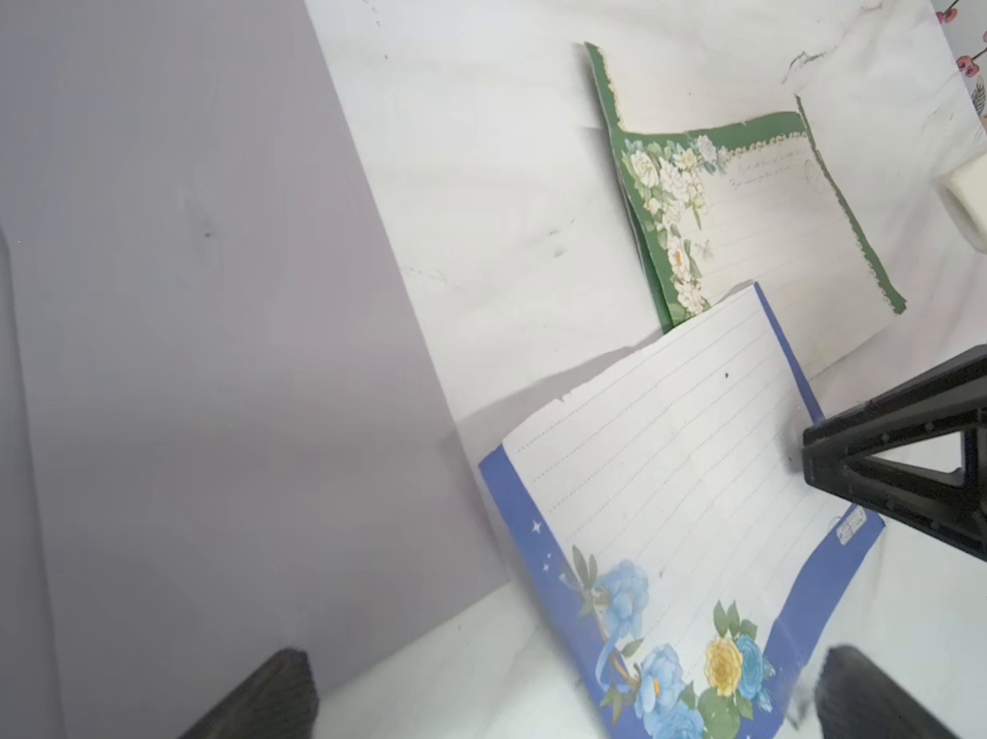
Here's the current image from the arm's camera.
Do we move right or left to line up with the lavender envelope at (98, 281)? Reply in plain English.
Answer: Looks like left.
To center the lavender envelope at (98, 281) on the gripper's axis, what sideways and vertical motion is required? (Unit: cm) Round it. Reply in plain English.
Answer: Move 11 cm left and 5 cm up.
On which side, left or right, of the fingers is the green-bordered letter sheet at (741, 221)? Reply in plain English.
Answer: The green-bordered letter sheet at (741, 221)? right.
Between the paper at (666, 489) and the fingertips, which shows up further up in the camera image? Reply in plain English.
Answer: The paper at (666, 489) is further up in the camera image.
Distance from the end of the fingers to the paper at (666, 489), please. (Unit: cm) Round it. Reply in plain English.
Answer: 10 cm from the fingertips.
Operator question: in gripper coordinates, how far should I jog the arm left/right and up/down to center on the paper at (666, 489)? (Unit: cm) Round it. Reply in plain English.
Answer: Go 3 cm right and 3 cm down.
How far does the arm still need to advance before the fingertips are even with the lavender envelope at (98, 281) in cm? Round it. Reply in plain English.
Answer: 6 cm forward.
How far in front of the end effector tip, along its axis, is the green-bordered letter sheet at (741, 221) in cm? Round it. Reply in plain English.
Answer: Around 20 cm forward.
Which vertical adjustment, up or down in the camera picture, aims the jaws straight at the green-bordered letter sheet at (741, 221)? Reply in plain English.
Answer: Up in the wrist-cam view.
